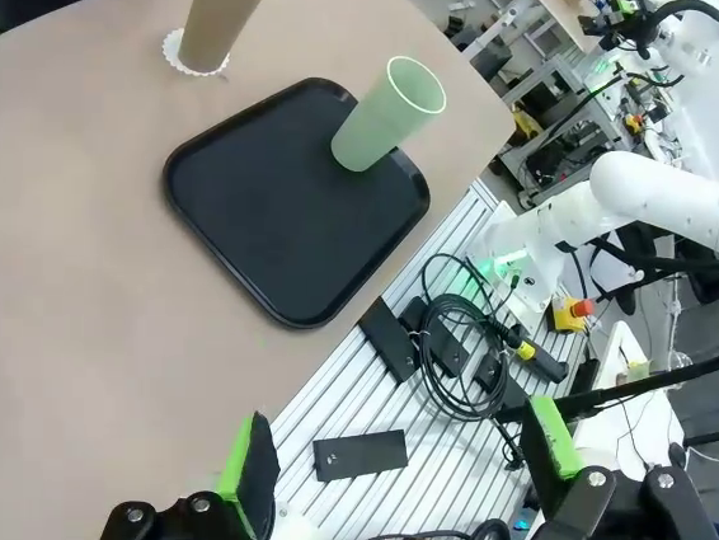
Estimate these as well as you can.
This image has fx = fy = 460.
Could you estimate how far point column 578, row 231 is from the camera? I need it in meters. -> Around 0.819 meters.
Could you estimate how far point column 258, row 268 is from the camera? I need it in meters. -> Around 0.506 meters.
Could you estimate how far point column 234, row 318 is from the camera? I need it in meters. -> Around 0.472 meters.
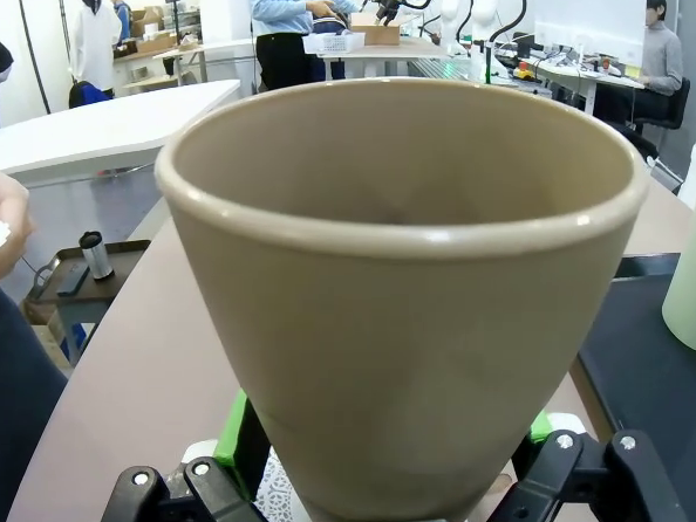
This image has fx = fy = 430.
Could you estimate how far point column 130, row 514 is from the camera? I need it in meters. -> Around 0.072 meters.
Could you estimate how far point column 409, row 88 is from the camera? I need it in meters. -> Around 0.102 meters.
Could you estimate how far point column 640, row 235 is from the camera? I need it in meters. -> Around 0.339 meters.
